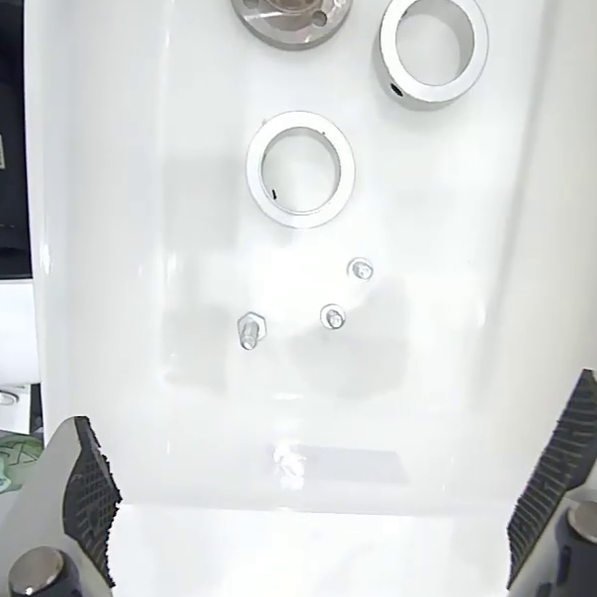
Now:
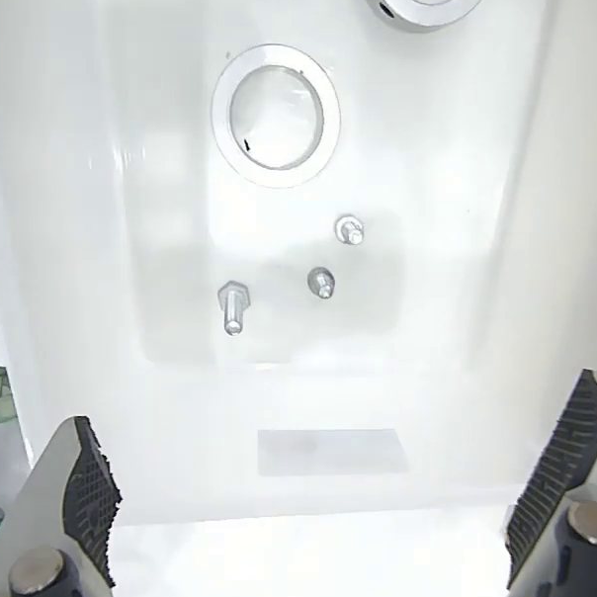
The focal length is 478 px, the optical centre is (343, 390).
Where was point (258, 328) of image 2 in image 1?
[272, 359]
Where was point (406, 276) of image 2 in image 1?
[412, 318]
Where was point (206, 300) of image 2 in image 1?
[226, 331]
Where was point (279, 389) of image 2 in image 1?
[286, 423]
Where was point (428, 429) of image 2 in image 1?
[432, 476]
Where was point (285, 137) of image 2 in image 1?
[306, 188]
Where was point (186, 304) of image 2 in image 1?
[206, 333]
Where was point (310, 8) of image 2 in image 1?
[334, 88]
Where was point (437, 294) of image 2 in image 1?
[441, 337]
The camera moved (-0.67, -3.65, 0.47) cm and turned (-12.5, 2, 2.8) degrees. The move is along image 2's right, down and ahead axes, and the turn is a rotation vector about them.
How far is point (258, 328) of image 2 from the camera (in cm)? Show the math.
Same point in image 1: (272, 359)
Lens distortion: small
Without the rotation = (272, 359) rotated by (12.5, -2, -2.8) degrees = (248, 255)
Parallax in y = 255 − 328 = -73 px
Pixels from centre = 255 − 390 = -135 px
Depth = (focal length × move down − pixels from centre × move ahead) / parallax = (478 × (-3.65) − (-135) × 0.47) / (-73) = (-1744.7 − (-63.45)) / (-73) = -1681.25 / (-73) = 23.0 cm
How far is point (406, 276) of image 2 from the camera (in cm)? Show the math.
Same point in image 1: (412, 318)
Lens distortion: small
Without the rotation = (412, 318) rotated by (12.5, -2, -2.8) degrees = (392, 203)
Parallax in y = 203 − 276 = -73 px
Pixels from centre = 203 − 390 = -187 px
Depth = (focal length × move down − pixels from centre × move ahead) / parallax = (478 × (-3.65) − (-187) × 0.47) / (-73) = (-1744.7 − (-87.89)) / (-73) = -1656.81 / (-73) = 22.7 cm
